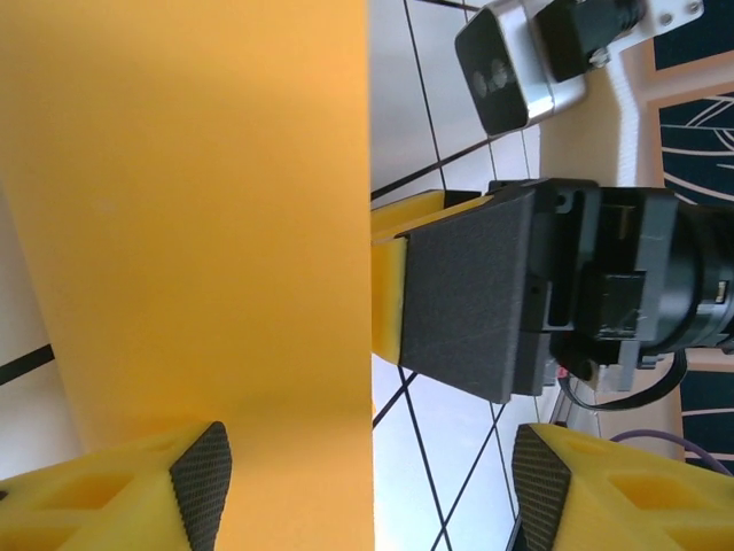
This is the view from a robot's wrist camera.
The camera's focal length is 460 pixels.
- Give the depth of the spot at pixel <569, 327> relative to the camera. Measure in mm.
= 130
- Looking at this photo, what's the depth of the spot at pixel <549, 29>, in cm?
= 13.8
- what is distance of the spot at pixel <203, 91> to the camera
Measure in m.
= 0.079
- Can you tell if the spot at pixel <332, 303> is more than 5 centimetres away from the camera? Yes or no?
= Yes.
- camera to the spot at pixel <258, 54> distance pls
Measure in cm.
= 7.9
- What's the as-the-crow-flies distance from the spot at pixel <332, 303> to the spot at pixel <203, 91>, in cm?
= 4.6
